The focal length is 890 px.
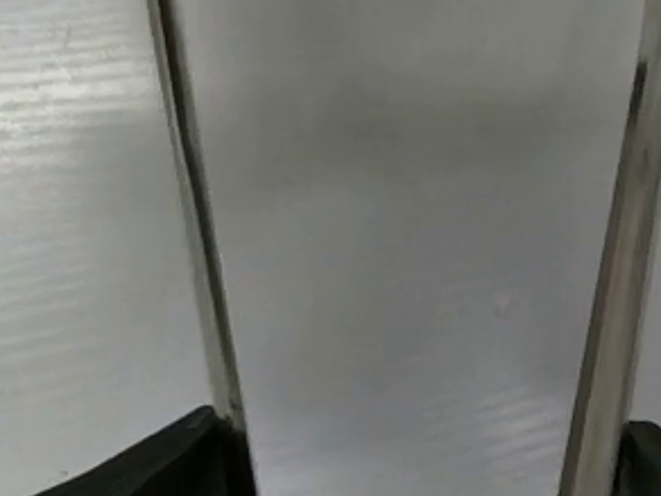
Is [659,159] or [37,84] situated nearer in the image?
[37,84]

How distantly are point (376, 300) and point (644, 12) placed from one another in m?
0.10

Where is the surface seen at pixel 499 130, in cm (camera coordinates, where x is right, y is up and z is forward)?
(4.2, 2.9, 22.1)

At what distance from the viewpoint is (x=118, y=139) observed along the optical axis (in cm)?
21.1

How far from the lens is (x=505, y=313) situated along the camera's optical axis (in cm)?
23.1

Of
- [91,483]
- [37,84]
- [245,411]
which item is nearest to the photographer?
[91,483]

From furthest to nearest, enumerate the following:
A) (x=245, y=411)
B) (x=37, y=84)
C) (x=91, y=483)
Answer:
(x=245, y=411) > (x=37, y=84) > (x=91, y=483)

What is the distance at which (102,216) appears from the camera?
21.3 centimetres

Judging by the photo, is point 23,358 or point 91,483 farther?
point 23,358

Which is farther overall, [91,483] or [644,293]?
[644,293]

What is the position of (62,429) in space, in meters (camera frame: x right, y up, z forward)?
(-0.064, -0.044, 0.222)

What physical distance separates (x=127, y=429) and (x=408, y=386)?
0.232 ft

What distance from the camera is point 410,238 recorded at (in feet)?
0.73

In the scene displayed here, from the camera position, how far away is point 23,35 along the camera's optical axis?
0.20m

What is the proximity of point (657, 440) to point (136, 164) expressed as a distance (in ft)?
0.44

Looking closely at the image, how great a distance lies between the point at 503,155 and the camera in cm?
22.2

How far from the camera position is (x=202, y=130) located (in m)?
0.21

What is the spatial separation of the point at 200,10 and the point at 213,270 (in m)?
0.06

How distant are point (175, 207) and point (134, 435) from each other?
0.190ft

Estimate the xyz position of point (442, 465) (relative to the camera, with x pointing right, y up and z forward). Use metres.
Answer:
(0.030, -0.059, 0.237)

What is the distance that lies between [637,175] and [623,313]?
0.04m

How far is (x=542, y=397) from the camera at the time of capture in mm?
237

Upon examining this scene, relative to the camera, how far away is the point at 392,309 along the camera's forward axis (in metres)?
0.23
